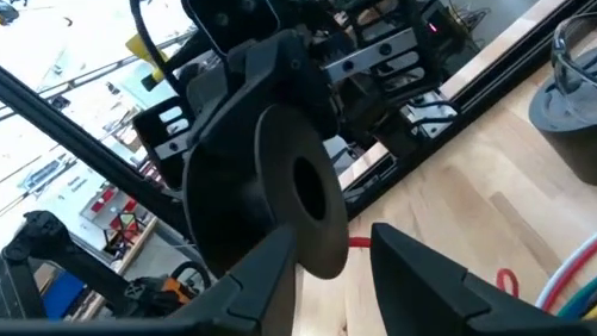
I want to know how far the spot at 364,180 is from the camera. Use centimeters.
The depth is 65.7 cm.
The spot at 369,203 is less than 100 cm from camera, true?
yes
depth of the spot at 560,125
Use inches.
Estimated at 12.3 in.
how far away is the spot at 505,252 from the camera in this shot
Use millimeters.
The spot at 505,252 sits about 364 mm away.
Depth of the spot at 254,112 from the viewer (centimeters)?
16.6 cm or so.
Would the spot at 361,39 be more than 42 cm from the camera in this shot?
no
